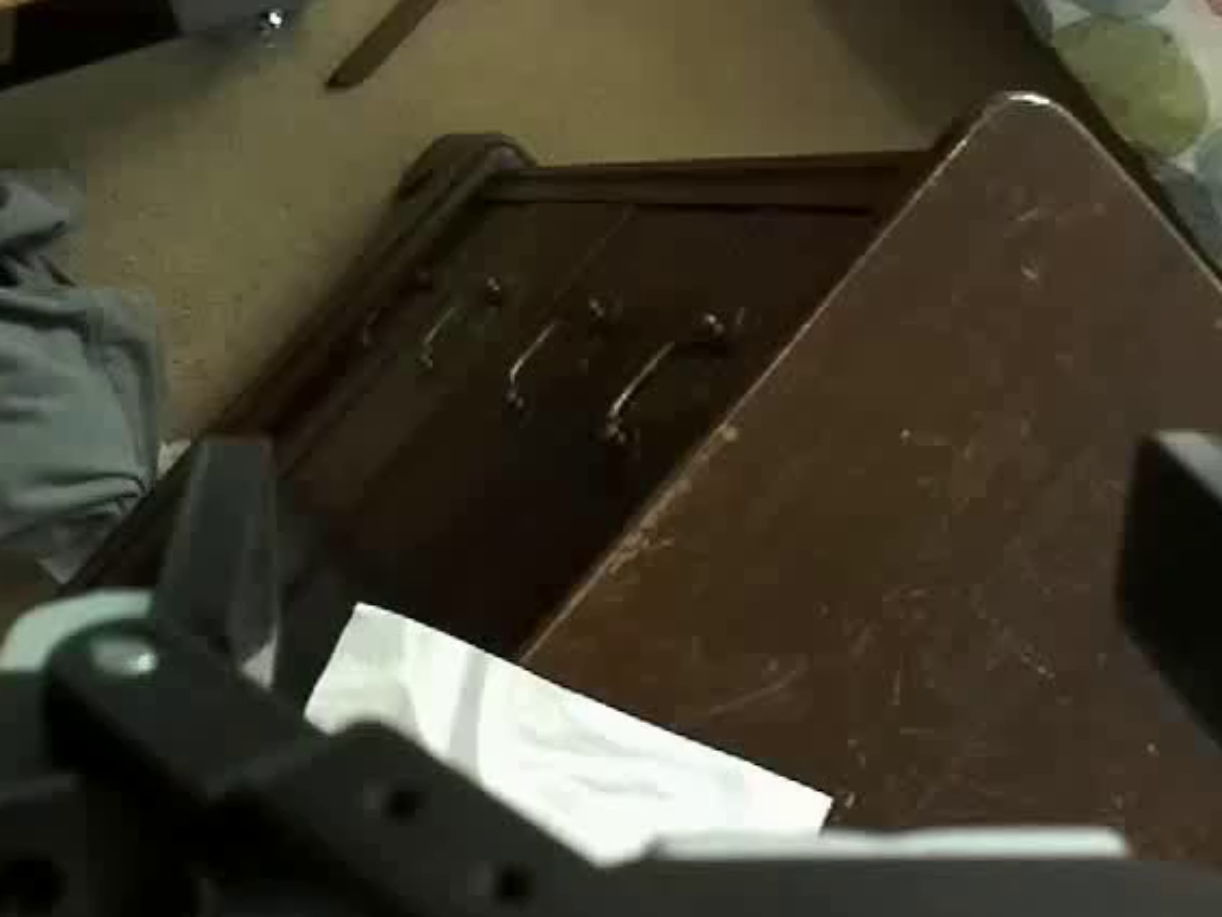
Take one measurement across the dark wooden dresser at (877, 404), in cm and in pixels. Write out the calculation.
Physical size ≈ 26.9 cm
Edges: (718, 745), (1022, 97)
Size in pixels = √((1022 − 718)² + (745 − 97)²) = 716 px
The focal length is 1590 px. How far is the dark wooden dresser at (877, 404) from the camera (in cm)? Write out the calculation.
Distance = focal length × physical size ÷ size in pixels = 1590 × 26.9 ÷ 716 = 59.7 cm
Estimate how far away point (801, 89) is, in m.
1.415
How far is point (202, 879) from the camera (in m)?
0.097
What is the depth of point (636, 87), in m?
1.380
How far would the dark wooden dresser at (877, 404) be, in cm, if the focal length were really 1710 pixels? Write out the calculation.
Distance = focal length × physical size ÷ size in pixels = 1710 × 26.9 ÷ 716 = 64.2 cm
